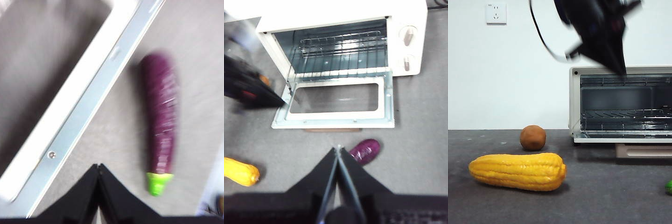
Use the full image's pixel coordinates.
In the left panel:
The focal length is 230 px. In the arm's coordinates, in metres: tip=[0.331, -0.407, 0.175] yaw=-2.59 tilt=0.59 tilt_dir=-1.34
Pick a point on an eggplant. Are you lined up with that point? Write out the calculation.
Eggplant: at (159, 121)
Spot straight below the gripper: (70, 175)
Offset right in the image ≈ 0.099 m
Offset up in the image ≈ 0.062 m
Image right, in the arm's axes = (cos(yaw), sin(yaw)) = (cos(-2.59), sin(-2.59)) = (-0.852, -0.524)
Image up, in the arm's axes = (-sin(yaw), cos(yaw)) = (0.524, -0.852)
Move = offset right · image right + offset up · image up = 0.099 · (-0.852, -0.524) + 0.062 · (0.524, -0.852) = (-0.052, -0.105) m
Goal = tip + move = (0.331, -0.407) + (-0.052, -0.105) = (0.279, -0.512) m
Length of the move = √((-0.052)² + (-0.105)²) = 0.117 m
Lined up (within 0.02 m)? 0.117 ≥ 0.02, so no
